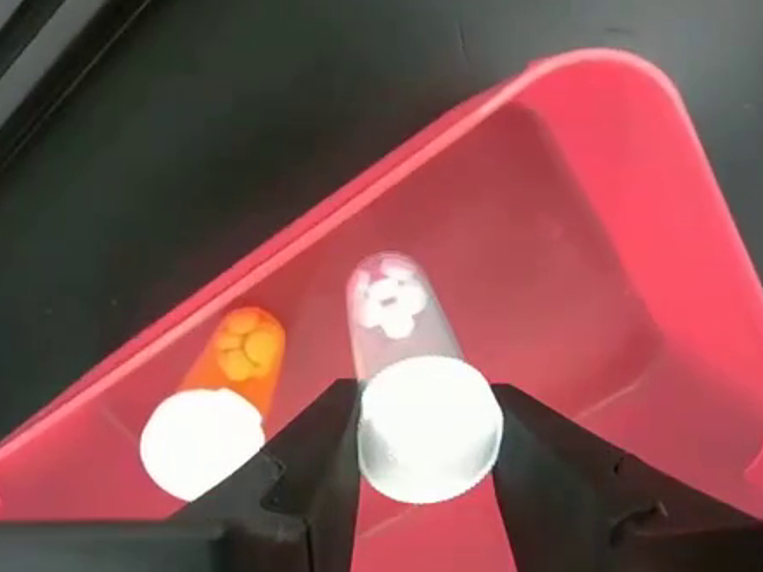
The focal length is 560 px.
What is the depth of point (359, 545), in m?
0.22
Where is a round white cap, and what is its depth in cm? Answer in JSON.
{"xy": [203, 438], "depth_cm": 12.3}
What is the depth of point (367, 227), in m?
0.17
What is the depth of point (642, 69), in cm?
8.9
